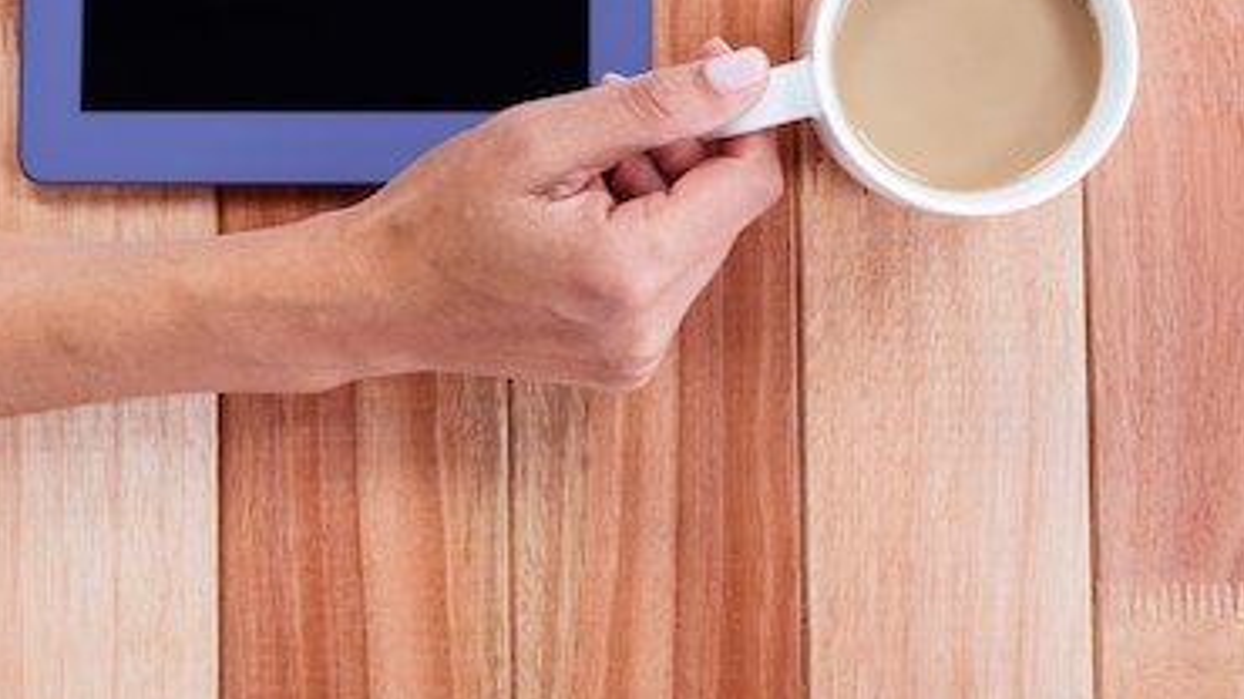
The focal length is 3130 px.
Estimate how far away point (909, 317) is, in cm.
93.7
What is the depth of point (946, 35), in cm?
88.9
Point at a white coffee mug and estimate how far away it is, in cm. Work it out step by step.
Pixel: (963, 58)
Edge pixels: (724, 129), (1131, 15)
Size in the image = sqrt((1131 - 724)^2 + (129 - 15)^2) = 423 px
Actual size: about 12.0 cm
Depth = focal length * actual size / size in the image = 3130 * 12.0 / 423 = 88.8 cm
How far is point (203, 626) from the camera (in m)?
0.937
